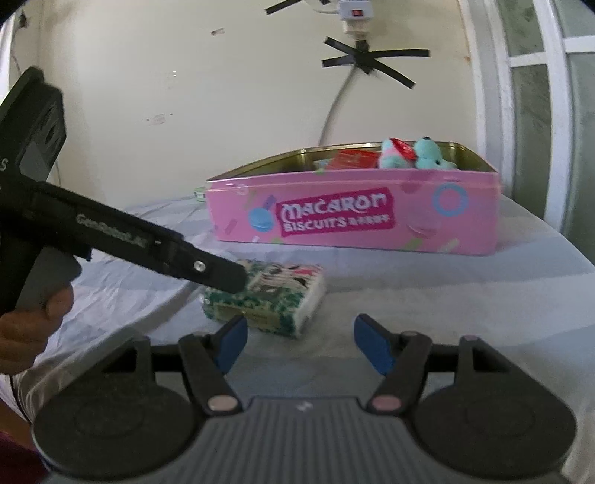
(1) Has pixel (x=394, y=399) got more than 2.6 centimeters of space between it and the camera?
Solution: Yes.
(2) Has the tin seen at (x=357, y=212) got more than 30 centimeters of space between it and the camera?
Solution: No.
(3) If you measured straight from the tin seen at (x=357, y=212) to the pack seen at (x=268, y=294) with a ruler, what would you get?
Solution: 11.1 centimeters.
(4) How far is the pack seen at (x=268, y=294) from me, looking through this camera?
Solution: 17.3 centimeters.
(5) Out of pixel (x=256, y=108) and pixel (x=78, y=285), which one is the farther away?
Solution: Pixel (x=256, y=108).
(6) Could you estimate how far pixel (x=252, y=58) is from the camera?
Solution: 49.8 centimeters.
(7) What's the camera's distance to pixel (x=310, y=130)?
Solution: 56.9 centimeters.
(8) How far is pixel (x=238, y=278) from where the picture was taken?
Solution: 15.1 centimeters.
